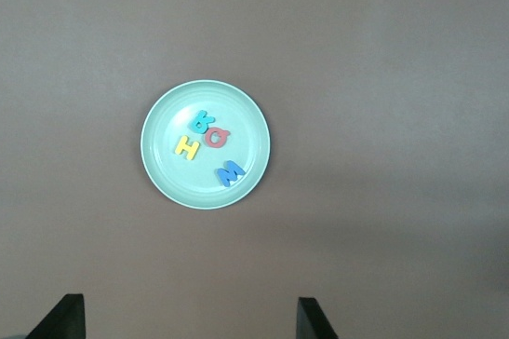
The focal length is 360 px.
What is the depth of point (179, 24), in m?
0.551
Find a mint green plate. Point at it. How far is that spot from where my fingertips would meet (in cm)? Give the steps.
Where the fingertips would meet: pixel (191, 315), depth ≈ 16.4 cm
Mint green plate: pixel (194, 182), depth ≈ 58.4 cm
Forward = object depth - fingertip depth = 58.4 - 16.4 = 42.0 cm
Right of the fingertips ≈ -2.2 cm
Down from the fingertips ≈ -5.7 cm
Distance = √(forward² + right² + down²) = √(42.0² + (-2.2)² + (-5.7)²) = 42.4 cm
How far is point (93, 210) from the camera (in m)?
0.600
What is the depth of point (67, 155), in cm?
58.4
